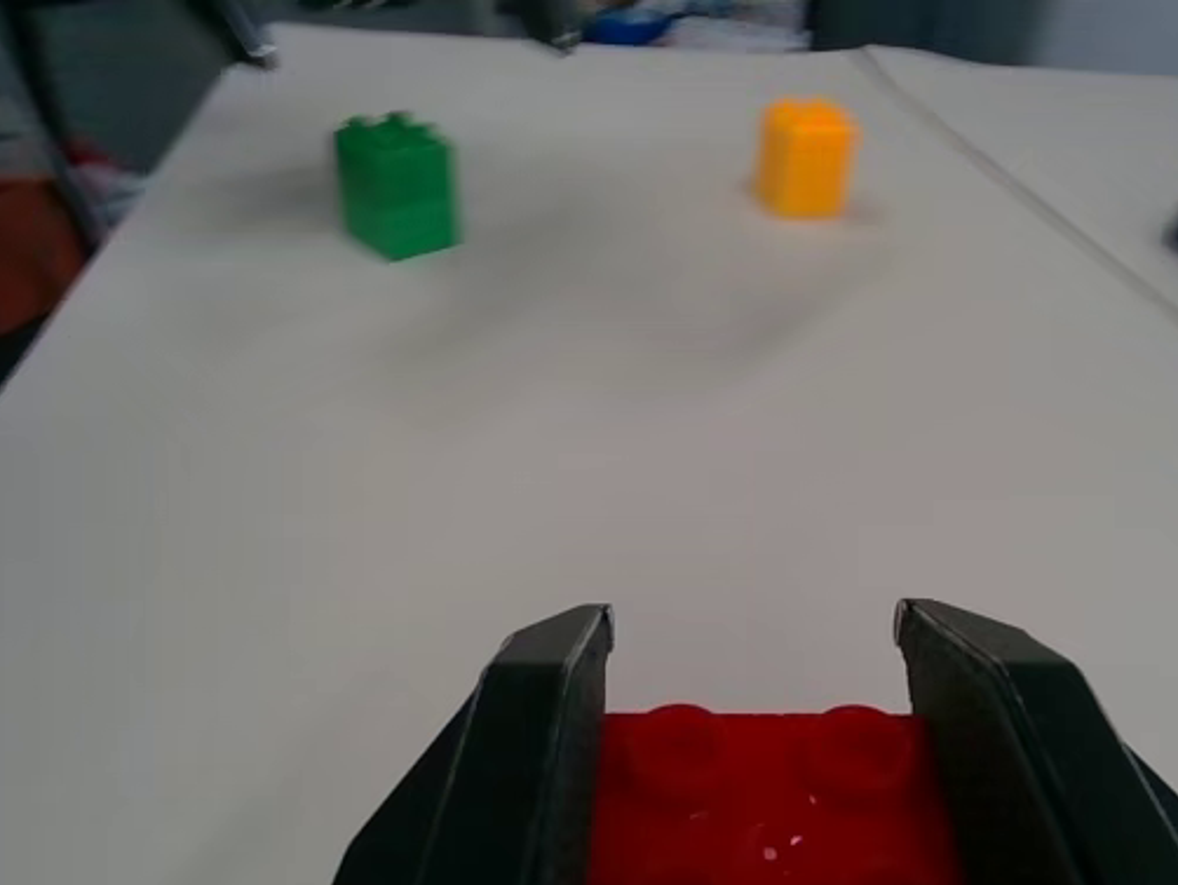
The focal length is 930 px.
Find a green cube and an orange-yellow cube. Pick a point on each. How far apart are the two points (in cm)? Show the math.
Green cube: at (397, 163), depth ≈ 31.1 cm
Orange-yellow cube: at (810, 139), depth ≈ 38.1 cm
Offset in the image plane ≈ 15.3 cm
Depth offset = 38.1 − 31.1 = 7.0 cm
Total distance = √(offset in the image plane² + depth offset²) = √(15.3² + 7.0²) = 16.8 cm
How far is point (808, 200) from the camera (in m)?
0.40
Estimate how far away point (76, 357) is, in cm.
27.3
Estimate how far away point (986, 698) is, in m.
0.07
